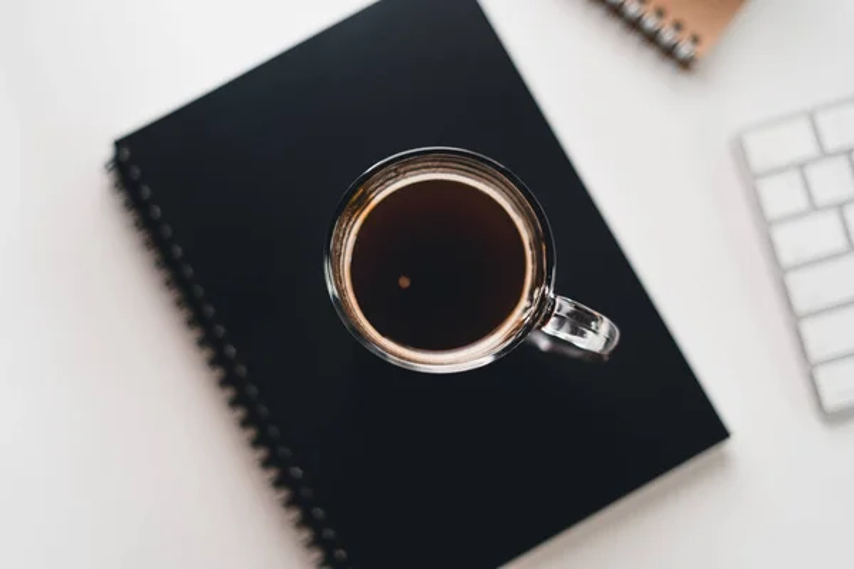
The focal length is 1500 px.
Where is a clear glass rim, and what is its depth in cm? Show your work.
Location: (474, 172)
Opposite edges: (340, 201), (545, 317)
Apparent size = sqrt((545 - 340)^2 + (317 - 201)^2) = 236 px
True size: about 8.3 cm
Distance = focal length * true size / apparent size = 1500 * 8.3 / 236 = 52.8 cm
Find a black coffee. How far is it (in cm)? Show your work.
Location: (437, 265)
Opposite edges: (355, 290), (521, 239)
Apparent size = sqrt((521 - 355)^2 + (290 - 239)^2) = 174 px
True size: about 6.2 cm
Distance = focal length * true size / apparent size = 1500 * 6.2 / 174 = 53.4 cm
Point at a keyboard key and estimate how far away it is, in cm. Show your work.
Location: (780, 144)
Opposite edges: (746, 154), (814, 134)
Apparent size = sqrt((814 - 746)^2 + (154 - 134)^2) = 71 px
True size: about 2.7 cm
Distance = focal length * true size / apparent size = 1500 * 2.7 / 71 = 57.0 cm
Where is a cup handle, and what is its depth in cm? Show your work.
Location: (580, 329)
Opposite edges: (551, 316), (617, 343)
Apparent size = sqrt((617 - 551)^2 + (343 - 316)^2) = 71 px
True size: about 2.4 cm
Distance = focal length * true size / apparent size = 1500 * 2.4 / 71 = 50.7 cm
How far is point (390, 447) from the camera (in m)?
0.569
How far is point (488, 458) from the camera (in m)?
0.568
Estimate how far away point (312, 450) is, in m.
0.571
